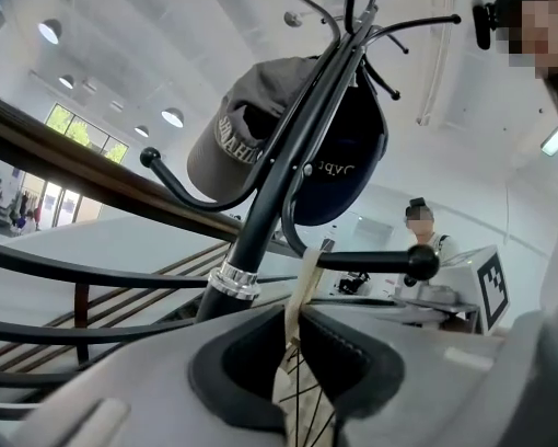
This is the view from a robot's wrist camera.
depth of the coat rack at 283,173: 5.8 inches
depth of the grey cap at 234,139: 6.7 inches
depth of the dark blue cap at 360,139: 6.5 inches
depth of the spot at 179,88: 115.6 inches
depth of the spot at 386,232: 141.5 inches
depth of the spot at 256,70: 7.0 inches
